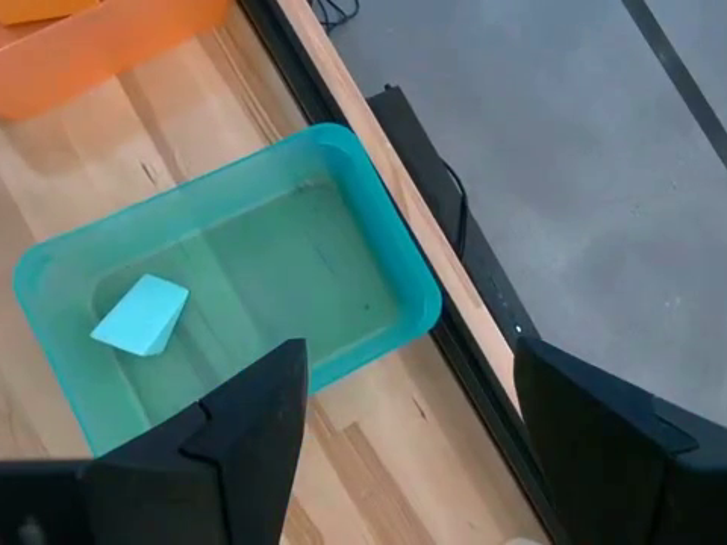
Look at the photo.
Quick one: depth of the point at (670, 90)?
It's roughly 145.2 centimetres from the lens.
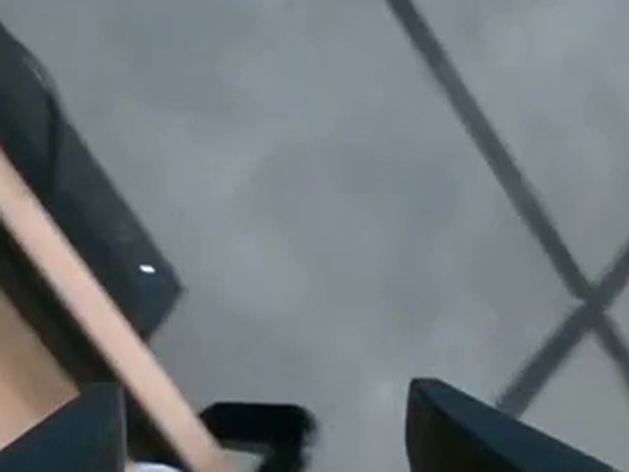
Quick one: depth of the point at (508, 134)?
It's roughly 193.1 centimetres from the lens.
